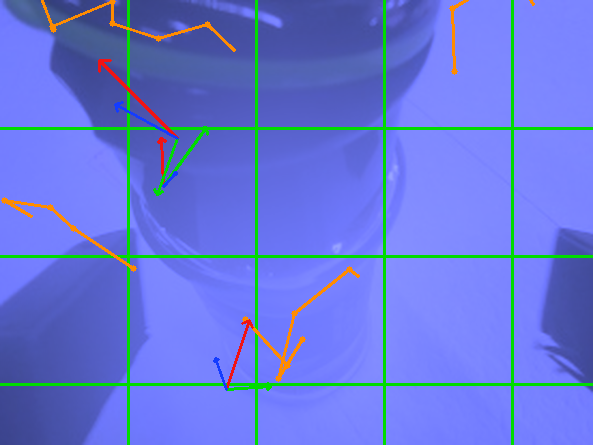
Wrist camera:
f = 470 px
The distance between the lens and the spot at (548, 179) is sixteen centimetres.
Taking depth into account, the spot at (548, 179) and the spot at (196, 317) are thirteen centimetres apart.
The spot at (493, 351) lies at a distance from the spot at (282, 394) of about six centimetres.
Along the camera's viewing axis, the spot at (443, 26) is twenty-one centimetres out.
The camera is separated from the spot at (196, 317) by fourteen centimetres.
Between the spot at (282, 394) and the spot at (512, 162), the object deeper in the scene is the spot at (512, 162).
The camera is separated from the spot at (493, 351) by thirteen centimetres.
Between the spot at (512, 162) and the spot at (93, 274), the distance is fifteen centimetres.
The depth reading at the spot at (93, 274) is seven centimetres.
